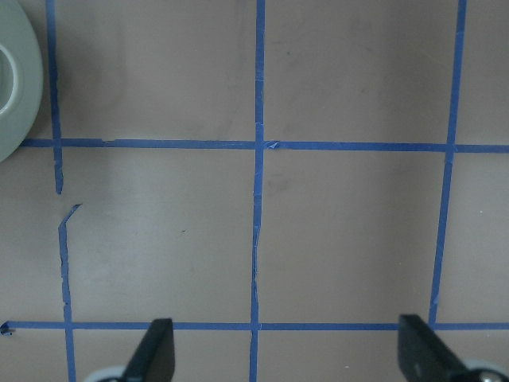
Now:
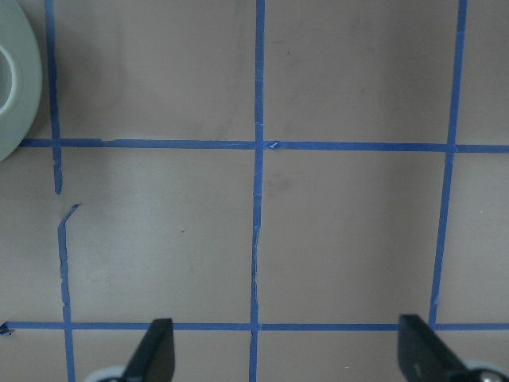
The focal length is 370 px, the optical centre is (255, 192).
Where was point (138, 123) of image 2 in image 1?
[139, 123]
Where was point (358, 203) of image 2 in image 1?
[358, 203]
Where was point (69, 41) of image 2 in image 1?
[70, 42]
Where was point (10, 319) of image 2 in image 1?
[11, 319]
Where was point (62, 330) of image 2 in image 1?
[63, 330]
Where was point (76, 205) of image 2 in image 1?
[77, 205]
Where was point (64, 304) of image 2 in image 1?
[64, 304]
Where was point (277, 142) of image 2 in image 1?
[278, 142]
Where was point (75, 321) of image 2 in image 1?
[75, 320]
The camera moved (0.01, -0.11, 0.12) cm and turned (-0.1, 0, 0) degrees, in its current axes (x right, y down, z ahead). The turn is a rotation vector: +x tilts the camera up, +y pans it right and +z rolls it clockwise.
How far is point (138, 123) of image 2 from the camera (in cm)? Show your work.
Same point in image 1: (139, 123)
Lens distortion: small
Without the rotation = (139, 123) rotated by (0.1, 0, 0) degrees = (139, 122)
Shift in x = 139 - 138 = 1 px, too small to triangulate
Estimated depth ≈ 44.3 cm
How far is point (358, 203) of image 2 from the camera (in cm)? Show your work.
Same point in image 1: (358, 203)
Lens distortion: small
Without the rotation = (358, 203) rotated by (0.1, 0, 0) degrees = (358, 202)
Shift in y = 202 - 203 = -1 px, too small to triangulate
Estimated depth ≈ 46.6 cm
